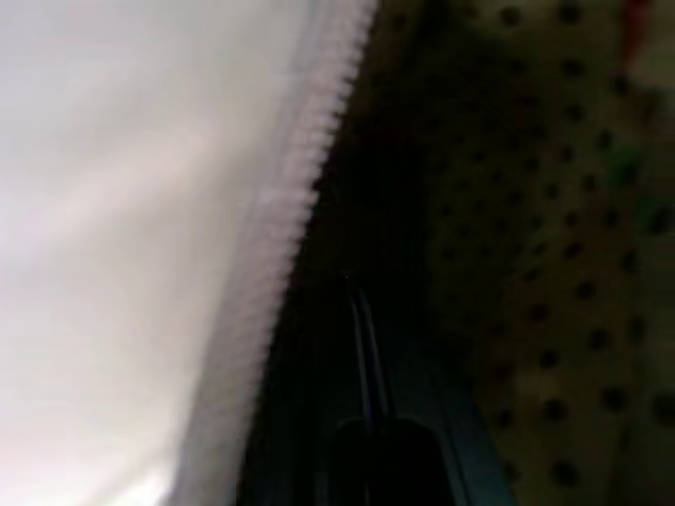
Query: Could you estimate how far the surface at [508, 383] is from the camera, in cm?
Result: Somewhere near 6.9 centimeters.
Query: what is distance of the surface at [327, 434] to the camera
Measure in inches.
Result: The surface at [327, 434] sits about 2.2 inches away.
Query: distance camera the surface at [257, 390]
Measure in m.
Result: Approximately 0.066 meters.
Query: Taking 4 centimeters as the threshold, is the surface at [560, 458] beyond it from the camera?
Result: yes
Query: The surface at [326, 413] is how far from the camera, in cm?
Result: I'd say 5.7 centimeters.
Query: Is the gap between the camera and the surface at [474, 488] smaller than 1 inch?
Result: no
